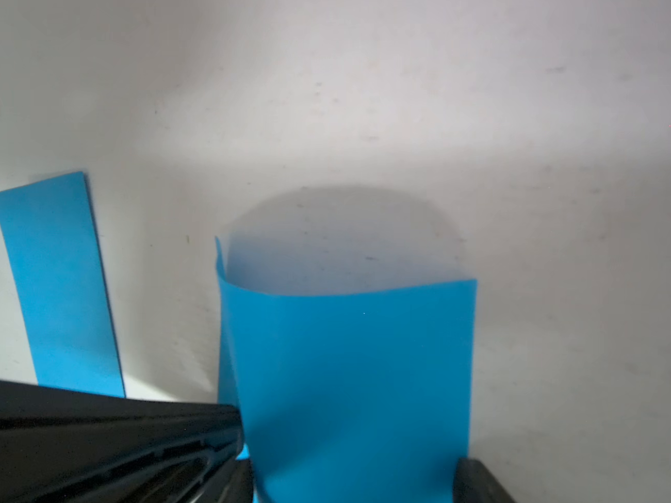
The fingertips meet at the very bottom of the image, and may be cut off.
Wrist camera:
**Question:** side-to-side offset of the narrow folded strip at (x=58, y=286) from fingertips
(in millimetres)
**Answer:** left by 145 millimetres

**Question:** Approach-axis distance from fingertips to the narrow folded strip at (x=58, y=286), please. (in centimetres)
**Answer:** 9.0 centimetres

